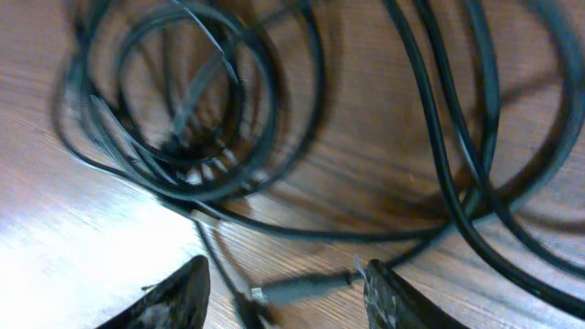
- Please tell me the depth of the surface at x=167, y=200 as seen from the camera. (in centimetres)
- 15.2 centimetres, roughly.
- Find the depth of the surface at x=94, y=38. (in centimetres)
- It's about 17.6 centimetres away.
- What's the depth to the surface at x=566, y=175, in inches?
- 3.3 inches or so.
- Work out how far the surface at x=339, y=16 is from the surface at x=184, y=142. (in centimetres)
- Straight line: 9.4 centimetres.
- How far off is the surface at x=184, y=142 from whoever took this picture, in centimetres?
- It's 15.1 centimetres away.
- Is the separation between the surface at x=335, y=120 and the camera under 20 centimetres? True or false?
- true
